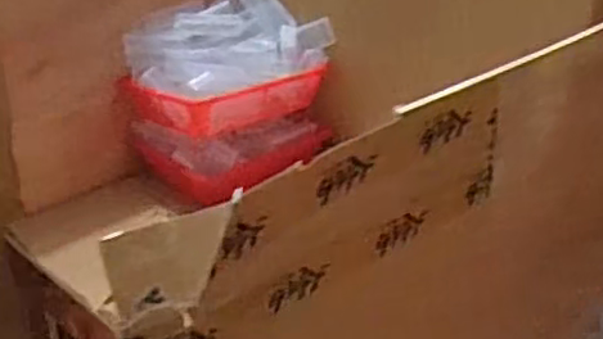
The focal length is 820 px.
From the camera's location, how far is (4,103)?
1.276 m

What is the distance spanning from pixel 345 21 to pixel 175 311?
940mm

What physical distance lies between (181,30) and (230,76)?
12.0cm

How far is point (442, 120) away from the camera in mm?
633

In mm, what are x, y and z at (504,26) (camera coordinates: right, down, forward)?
(281, -198, 1167)

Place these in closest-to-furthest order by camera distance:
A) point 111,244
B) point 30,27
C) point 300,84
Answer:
point 111,244, point 30,27, point 300,84

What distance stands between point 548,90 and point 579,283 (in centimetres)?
37.2

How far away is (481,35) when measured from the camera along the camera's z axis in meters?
1.199

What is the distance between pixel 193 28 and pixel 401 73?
0.348 metres

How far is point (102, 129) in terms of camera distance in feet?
4.609

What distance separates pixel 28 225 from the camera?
1.379m

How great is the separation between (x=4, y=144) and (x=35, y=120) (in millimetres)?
64

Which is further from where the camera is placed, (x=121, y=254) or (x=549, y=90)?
(x=549, y=90)

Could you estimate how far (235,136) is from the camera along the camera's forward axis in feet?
4.456

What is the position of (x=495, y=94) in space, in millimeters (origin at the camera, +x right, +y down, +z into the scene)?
(156, -60, 673)

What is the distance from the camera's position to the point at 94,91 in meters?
1.366

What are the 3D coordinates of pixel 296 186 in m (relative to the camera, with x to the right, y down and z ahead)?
(-0.004, 0.012, 0.550)

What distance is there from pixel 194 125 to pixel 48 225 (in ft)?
1.085

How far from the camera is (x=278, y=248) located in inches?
22.32

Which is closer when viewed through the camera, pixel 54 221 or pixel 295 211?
pixel 295 211

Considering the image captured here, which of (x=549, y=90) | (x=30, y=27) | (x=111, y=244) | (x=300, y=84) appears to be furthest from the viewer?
(x=300, y=84)

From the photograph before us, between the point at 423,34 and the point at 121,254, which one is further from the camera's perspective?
the point at 423,34

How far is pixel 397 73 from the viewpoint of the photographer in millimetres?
1323
